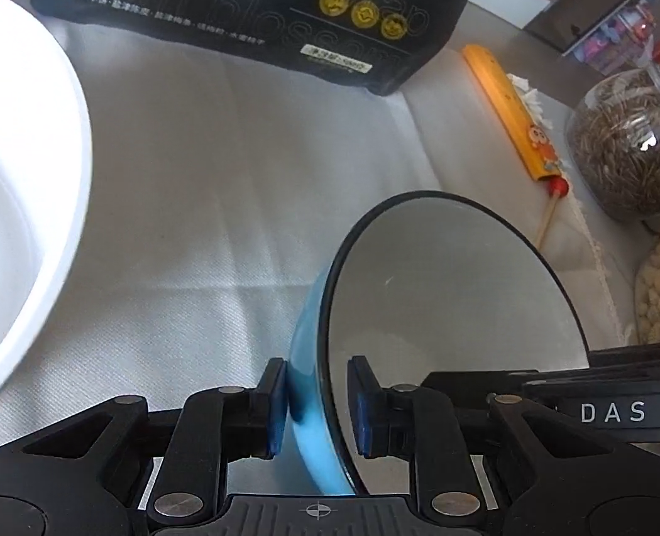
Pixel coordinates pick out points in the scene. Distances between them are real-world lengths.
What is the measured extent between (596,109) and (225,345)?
0.450 metres

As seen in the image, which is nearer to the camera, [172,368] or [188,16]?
[172,368]

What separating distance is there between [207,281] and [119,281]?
1.47 inches

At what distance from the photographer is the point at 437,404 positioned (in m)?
0.095

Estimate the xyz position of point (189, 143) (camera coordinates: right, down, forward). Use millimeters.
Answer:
(-67, -59, 213)

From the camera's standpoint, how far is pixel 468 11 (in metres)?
1.621

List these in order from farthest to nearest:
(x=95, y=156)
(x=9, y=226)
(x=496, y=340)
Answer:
(x=496, y=340) → (x=95, y=156) → (x=9, y=226)

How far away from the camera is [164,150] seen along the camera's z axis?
0.204m

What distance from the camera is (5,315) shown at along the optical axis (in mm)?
141

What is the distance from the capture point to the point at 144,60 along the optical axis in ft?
0.716

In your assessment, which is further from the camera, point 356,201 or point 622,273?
point 622,273

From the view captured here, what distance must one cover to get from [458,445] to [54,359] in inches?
5.48

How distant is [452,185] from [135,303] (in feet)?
0.723

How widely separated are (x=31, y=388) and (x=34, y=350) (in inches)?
0.54

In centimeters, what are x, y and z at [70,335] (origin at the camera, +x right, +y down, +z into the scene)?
(-9.4, 2.5, 15.2)

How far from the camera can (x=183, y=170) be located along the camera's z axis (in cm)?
20.5

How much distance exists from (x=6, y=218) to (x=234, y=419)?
0.434ft

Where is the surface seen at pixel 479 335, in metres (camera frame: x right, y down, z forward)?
(0.069, 0.031, 0.207)

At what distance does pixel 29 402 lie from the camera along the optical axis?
5.32 inches

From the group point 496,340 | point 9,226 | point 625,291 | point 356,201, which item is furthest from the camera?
point 625,291

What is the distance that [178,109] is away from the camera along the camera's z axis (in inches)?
8.54

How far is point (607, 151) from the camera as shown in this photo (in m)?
0.411

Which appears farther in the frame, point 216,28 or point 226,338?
point 216,28
